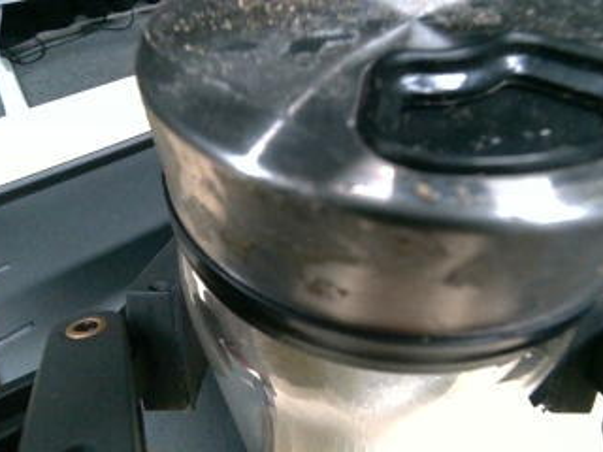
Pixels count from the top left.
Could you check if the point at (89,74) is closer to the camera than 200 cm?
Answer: Yes
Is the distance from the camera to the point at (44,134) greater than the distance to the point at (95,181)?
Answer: Yes
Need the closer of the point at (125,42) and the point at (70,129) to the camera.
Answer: The point at (70,129)
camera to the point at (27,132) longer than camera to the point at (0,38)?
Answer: No
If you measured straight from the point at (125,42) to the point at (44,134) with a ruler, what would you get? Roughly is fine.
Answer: ~170 cm
